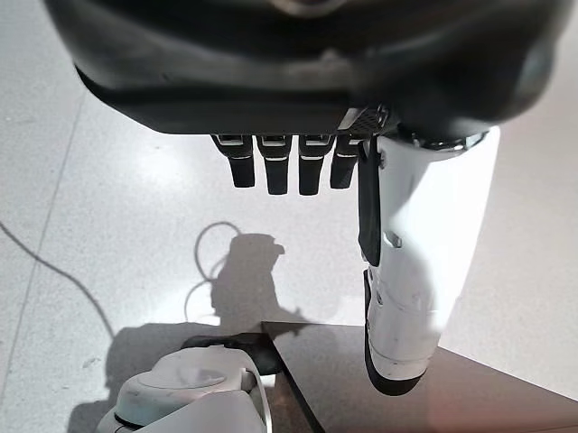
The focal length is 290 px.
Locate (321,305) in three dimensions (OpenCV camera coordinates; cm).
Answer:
(4.4, 17.1, 53.5)

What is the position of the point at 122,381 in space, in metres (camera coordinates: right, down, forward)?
(-0.259, 0.252, 0.434)

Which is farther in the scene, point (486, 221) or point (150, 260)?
point (486, 221)

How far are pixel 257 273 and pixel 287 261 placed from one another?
0.060 meters

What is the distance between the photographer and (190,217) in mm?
533

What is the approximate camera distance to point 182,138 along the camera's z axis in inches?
22.69

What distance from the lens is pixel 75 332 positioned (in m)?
0.442

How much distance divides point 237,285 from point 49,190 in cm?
35.8

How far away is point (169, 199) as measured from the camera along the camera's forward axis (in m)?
0.535

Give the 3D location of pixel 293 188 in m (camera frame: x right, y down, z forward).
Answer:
(-0.006, -0.047, 0.600)

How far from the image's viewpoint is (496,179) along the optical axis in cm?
72.0

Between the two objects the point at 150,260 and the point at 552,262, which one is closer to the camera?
the point at 150,260

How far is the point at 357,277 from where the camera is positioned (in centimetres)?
56.8

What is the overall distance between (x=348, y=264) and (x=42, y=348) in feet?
1.657

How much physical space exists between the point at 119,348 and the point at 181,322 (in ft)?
0.307

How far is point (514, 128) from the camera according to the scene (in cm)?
77.6

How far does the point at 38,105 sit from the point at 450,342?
0.895 m

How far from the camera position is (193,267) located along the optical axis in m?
0.506

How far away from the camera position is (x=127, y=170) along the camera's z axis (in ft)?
1.756

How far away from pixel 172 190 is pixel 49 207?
19.5 centimetres
